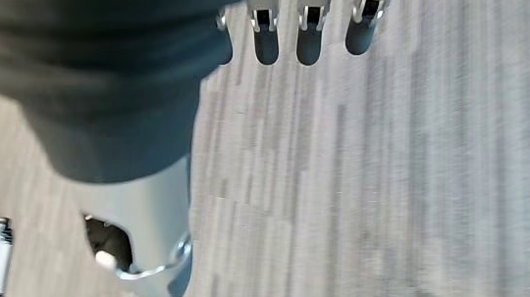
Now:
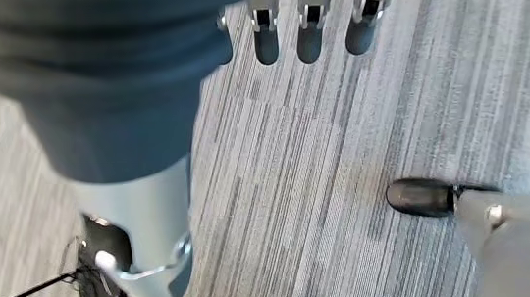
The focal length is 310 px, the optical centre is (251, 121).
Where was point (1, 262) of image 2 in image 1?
out of view
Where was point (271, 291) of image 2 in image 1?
out of view
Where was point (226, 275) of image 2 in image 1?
out of view
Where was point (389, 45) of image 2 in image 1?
[304, 158]
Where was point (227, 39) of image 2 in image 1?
on the gripper
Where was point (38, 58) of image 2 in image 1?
on the gripper
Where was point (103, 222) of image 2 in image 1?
on the gripper
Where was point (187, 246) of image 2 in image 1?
on the gripper
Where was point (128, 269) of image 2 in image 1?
on the gripper
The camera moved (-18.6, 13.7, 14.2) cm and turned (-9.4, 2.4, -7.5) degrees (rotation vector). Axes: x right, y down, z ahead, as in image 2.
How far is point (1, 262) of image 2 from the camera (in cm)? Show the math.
Match in image 1: out of view, so can't triangulate
Depth ≈ 166.1 cm
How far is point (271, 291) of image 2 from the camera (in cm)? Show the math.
Match in image 1: out of view, so can't triangulate
Depth ≈ 71.9 cm
